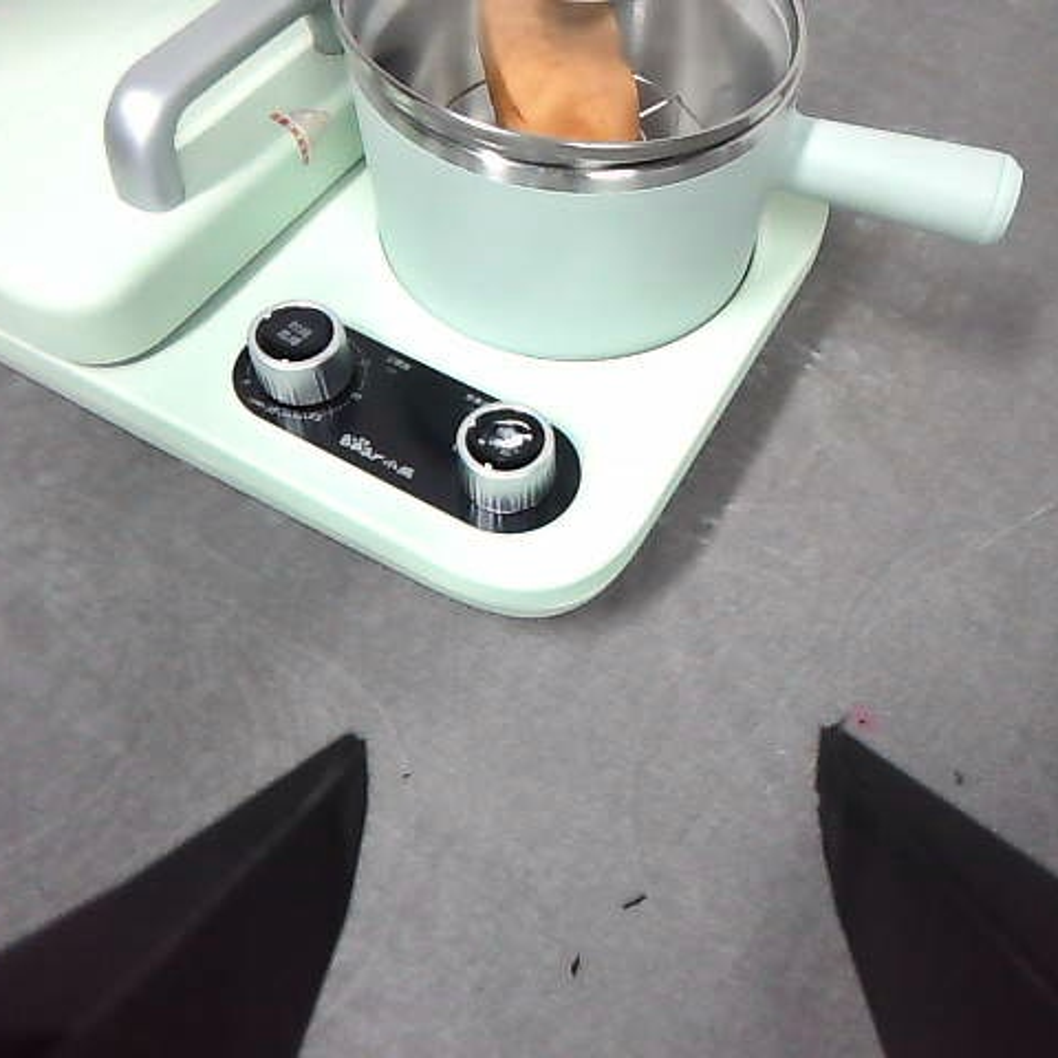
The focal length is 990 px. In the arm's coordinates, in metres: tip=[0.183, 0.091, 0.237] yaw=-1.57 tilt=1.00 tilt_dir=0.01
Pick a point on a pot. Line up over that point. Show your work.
Pot: pixel (552, 247)
Going straight down, the gripper lands at: (587, 1049)
Offset right in the image ≈ -0.015 m
Offset up in the image ≈ 0.217 m
Image right, in the arm's axes = (cos(yaw), sin(yaw)) = (cos(-1.57), sin(-1.57)) = (0.001, -1.000)
Image up, in the arm's axes = (-sin(yaw), cos(yaw)) = (1.000, 0.001)
Move = offset right × image right + offset up × image up = -0.015 × (0.001, -1.000) + 0.217 × (1.000, 0.001) = (0.217, 0.015) m
New position = tip + move = (0.183, 0.091) + (0.217, 0.015) = (0.400, 0.106) m
Length of the move = √(0.217² + 0.015²) = 0.218 m
Already lined up (within 0.02 m)? 0.218 ≥ 0.02, so no
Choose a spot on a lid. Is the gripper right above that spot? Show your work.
Lid: pixel (3, 219)
Going straight down, the gripper lands at: (587, 1049)
Offset right in the image ≈ -0.206 m
Offset up in the image ≈ 0.239 m
Image right, in the arm's axes = (cos(yaw), sin(yaw)) = (cos(-1.57), sin(-1.57)) = (0.001, -1.000)
Image up, in the arm's axes = (-sin(yaw), cos(yaw)) = (1.000, 0.001)
Move = offset right × image right + offset up × image up = -0.206 × (0.001, -1.000) + 0.239 × (1.000, 0.001) = (0.239, 0.206) m
New position = tip + move = (0.183, 0.091) + (0.239, 0.206) = (0.422, 0.297) m
Length of the move = √(0.239² + 0.206²) = 0.316 m
Lined up (within 0.02 m)? 0.316 ≥ 0.02, so no
